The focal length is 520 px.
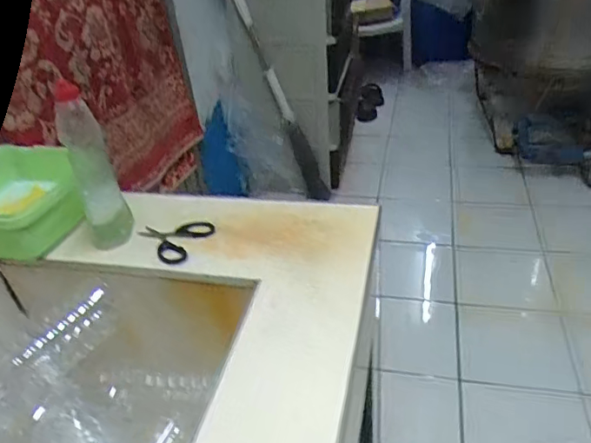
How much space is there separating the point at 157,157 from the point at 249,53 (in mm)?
748

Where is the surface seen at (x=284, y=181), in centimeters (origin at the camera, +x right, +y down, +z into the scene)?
(-5.1, -19.1, 247.7)

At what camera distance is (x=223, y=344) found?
72.3cm

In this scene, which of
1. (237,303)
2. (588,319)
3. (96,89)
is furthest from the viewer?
(588,319)

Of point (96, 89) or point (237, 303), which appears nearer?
point (237, 303)

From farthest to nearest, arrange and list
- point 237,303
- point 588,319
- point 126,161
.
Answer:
point 588,319, point 126,161, point 237,303

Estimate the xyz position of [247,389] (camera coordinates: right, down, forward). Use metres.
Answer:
(-0.056, 0.196, 0.611)

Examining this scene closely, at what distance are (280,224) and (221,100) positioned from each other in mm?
1603

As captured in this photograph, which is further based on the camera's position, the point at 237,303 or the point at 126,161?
the point at 126,161

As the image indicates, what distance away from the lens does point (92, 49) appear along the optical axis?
1331 mm

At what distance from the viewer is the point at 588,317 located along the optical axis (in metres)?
1.701

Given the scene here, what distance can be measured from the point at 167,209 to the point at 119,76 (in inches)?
32.22

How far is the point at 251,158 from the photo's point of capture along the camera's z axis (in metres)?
2.403

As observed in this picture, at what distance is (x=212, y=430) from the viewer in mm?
596

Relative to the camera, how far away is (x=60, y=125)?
0.643 meters

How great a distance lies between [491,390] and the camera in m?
1.571

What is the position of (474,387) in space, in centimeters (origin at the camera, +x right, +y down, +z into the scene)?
(53.8, 50.1, 157.8)

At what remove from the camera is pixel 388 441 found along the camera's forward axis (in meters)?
1.546

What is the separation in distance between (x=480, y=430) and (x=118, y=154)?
1.335 m

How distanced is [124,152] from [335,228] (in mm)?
989

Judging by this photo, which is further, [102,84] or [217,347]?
[102,84]

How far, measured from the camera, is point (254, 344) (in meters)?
0.615

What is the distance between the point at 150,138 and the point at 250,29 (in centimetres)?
77.6
